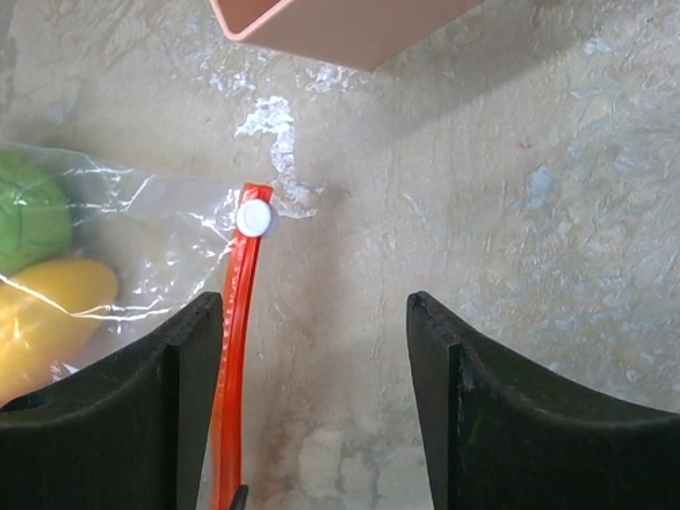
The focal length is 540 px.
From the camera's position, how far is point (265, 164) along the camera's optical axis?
25.6 centimetres

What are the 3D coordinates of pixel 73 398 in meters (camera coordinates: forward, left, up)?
(0.077, 0.039, -0.021)

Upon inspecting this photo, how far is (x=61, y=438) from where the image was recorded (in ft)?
0.186

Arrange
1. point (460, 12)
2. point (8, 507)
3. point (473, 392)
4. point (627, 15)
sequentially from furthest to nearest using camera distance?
point (460, 12)
point (627, 15)
point (473, 392)
point (8, 507)

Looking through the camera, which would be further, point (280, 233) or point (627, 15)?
point (280, 233)

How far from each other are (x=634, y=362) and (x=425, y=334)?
0.383 feet

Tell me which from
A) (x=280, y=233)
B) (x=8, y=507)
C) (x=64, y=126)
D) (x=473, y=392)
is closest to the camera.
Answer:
(x=8, y=507)

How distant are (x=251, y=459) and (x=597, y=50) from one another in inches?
10.10

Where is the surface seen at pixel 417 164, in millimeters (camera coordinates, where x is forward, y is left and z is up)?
(222, -32, 37)

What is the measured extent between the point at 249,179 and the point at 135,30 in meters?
0.106

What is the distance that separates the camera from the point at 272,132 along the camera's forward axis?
0.822 feet

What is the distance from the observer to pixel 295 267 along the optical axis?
0.259 meters

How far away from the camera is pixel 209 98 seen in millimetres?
264

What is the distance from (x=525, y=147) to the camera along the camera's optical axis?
0.202 metres

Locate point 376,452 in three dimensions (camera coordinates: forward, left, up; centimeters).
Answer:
(25.9, -1.7, -9.5)

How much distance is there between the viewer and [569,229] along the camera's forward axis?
0.201 meters

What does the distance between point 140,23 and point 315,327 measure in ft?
0.603

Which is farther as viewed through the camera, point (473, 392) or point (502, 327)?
point (502, 327)

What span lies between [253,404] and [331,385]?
53 mm

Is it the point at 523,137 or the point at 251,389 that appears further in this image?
the point at 251,389

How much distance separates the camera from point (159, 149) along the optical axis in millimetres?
285

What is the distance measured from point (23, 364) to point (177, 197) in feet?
0.421

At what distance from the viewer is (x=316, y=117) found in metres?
0.239
